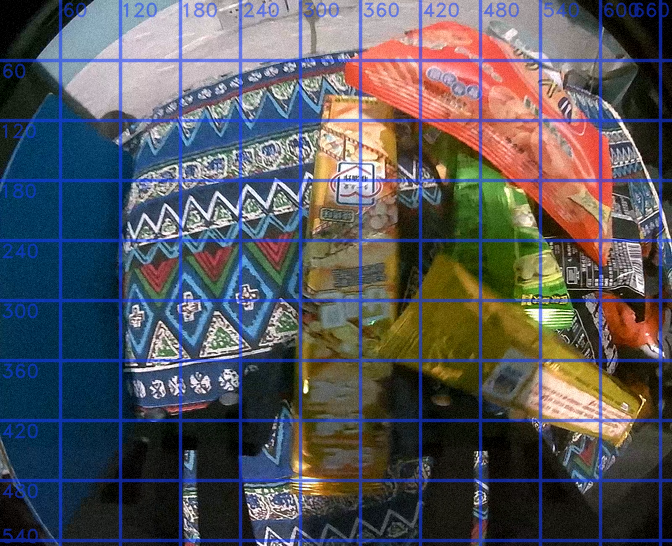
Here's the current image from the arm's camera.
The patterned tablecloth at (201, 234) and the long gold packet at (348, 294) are 3.6 in apart.
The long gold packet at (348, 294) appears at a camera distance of 3.9 in.
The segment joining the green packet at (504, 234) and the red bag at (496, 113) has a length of 2.0 in.
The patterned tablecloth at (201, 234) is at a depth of 5.1 in.
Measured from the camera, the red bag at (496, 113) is 2.6 in away.
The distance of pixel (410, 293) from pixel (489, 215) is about 2.3 in.
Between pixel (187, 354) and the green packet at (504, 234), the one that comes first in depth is the green packet at (504, 234).
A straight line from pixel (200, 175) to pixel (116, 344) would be 4.9 in long.
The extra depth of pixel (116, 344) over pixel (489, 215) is 1.2 in.
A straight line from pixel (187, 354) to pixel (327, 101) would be 6.2 in long.
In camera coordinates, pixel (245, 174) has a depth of 5.5 in.
